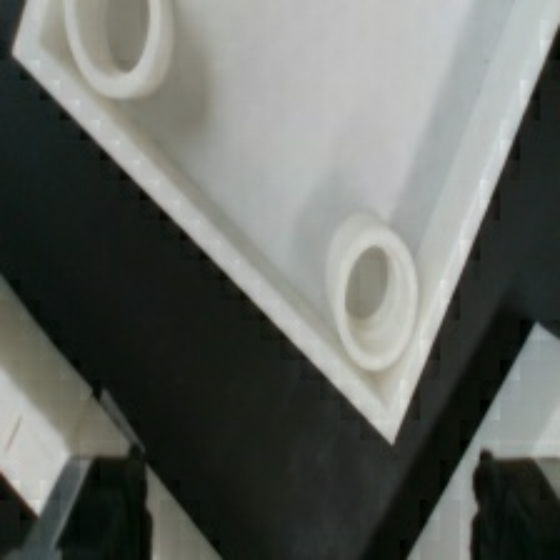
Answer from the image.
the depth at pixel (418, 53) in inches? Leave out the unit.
6.7
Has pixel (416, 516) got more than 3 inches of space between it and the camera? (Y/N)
Y.
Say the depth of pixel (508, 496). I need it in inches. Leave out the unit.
2.9
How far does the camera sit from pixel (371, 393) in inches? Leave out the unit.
6.2
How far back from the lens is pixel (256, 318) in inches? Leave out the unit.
7.1
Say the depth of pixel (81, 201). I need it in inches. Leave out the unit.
6.6
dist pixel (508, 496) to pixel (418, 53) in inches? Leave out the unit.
4.8
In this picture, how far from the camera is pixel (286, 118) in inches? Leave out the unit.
6.6
